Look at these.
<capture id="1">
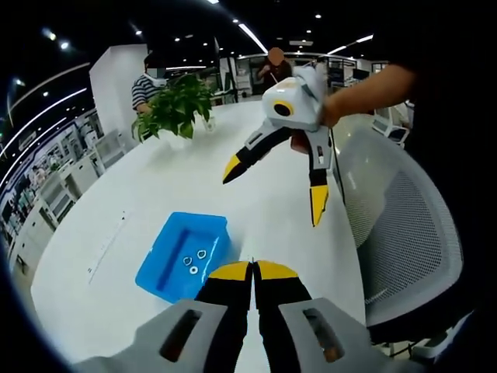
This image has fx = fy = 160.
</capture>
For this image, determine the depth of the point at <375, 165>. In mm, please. 292
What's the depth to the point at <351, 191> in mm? 350
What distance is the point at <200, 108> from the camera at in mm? 604
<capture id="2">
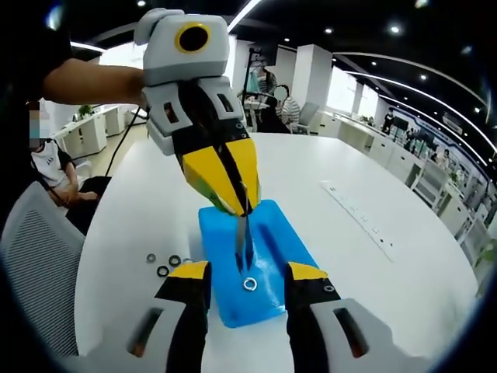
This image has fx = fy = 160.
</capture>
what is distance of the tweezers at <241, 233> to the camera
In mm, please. 108
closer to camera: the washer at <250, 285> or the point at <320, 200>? washer at <250, 285>
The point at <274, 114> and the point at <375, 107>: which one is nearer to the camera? point at <274, 114>
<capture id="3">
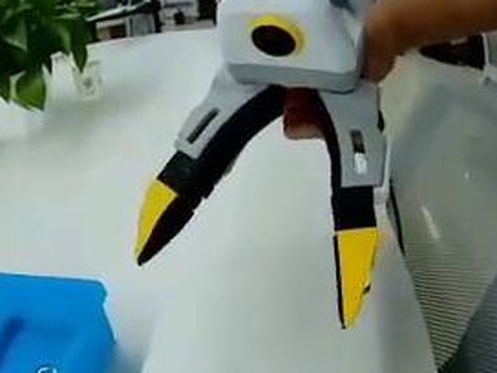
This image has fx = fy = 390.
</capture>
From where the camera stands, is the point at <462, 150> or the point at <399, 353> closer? point at <399, 353>
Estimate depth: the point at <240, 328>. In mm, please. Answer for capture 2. 141
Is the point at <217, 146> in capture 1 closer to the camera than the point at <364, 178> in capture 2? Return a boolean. False
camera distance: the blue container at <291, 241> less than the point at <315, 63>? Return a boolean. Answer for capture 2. True
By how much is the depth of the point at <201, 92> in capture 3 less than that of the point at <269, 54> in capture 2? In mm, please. 507
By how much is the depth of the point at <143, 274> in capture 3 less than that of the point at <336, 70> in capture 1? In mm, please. 3905
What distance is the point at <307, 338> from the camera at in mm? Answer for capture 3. 264
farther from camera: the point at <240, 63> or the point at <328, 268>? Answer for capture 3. point at <328, 268>
